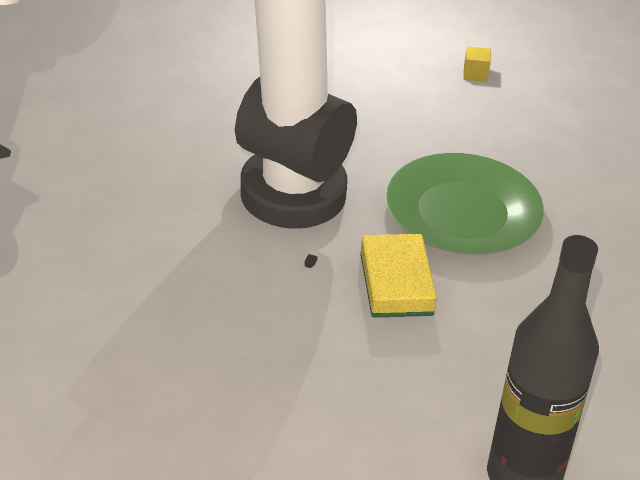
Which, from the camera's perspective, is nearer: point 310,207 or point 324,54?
point 324,54

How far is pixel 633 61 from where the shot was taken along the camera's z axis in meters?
1.84

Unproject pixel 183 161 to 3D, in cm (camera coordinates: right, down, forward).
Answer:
(-17.5, -10.1, 161.2)

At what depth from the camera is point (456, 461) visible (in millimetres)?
1263

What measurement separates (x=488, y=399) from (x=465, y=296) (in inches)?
6.21

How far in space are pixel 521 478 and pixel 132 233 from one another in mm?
563

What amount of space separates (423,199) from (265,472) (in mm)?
470

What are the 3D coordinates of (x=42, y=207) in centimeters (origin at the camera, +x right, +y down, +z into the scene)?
(-33.8, -4.0, 152.9)

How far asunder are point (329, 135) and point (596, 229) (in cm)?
35.9

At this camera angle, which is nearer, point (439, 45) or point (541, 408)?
point (541, 408)

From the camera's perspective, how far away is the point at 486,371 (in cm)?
135.9

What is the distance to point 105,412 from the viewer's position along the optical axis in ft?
4.23

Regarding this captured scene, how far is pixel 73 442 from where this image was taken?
4.126 ft

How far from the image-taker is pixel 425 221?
153.8 centimetres

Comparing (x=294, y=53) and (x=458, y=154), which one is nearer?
(x=294, y=53)

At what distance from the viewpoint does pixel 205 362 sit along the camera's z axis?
1.35 meters

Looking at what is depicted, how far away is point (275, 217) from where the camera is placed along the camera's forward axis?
151.0 cm

